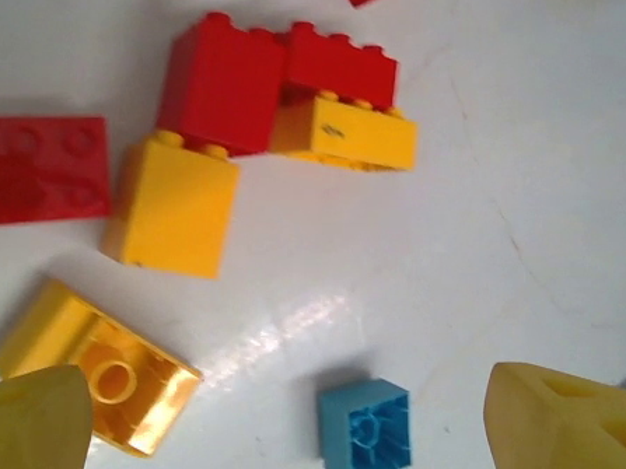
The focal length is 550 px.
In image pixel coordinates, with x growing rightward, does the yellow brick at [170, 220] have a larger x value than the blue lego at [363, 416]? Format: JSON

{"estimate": "no"}

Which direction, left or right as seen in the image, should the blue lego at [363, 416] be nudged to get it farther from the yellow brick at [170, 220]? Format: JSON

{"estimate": "right"}

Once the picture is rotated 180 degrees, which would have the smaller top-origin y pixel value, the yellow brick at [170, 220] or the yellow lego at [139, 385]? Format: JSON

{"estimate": "the yellow lego"}

